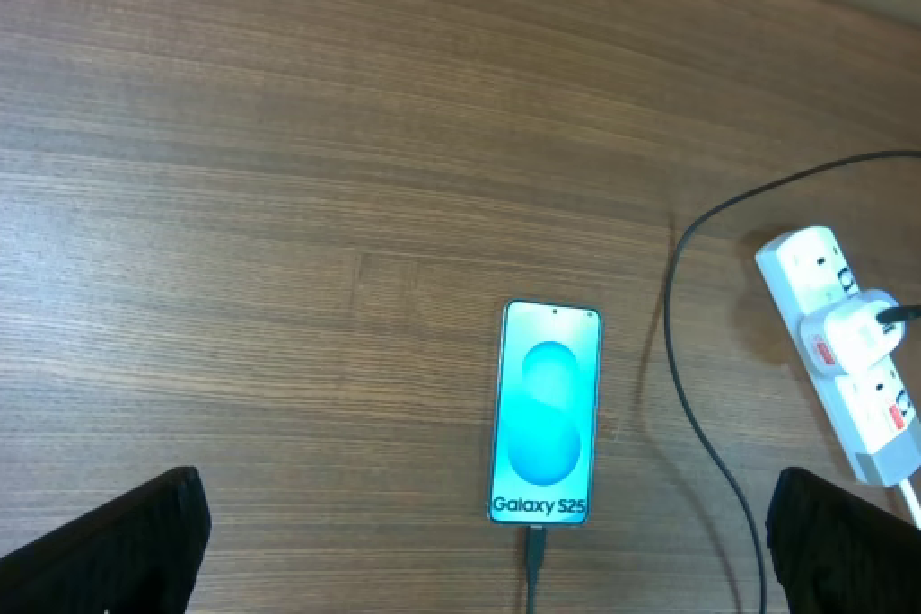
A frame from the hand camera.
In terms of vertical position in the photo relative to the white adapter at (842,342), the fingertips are further down.
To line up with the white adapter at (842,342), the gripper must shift right.
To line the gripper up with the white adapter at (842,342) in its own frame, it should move 9.6 inches to the right and 5.4 inches down.
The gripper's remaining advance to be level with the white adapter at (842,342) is 11.0 inches.
